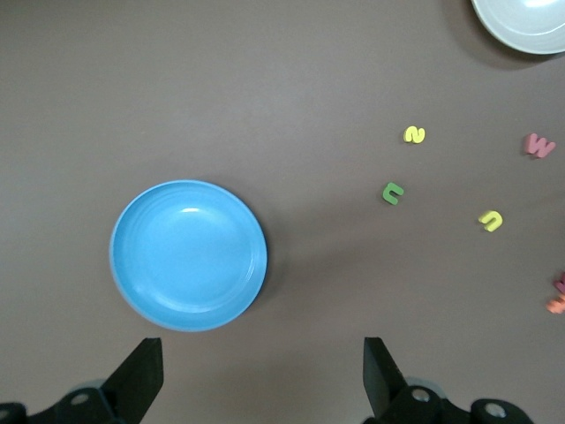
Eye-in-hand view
### What's the z-distance of the blue plate @ (189, 247) from the camera, in centimetres? Just the number.
44.8

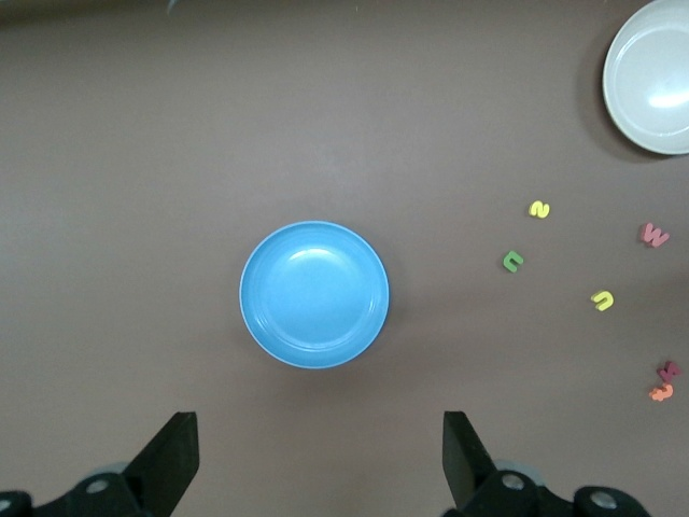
### What's the z-distance of the blue plate @ (314, 293) from the camera, in centimetres? Just the number.
56.9

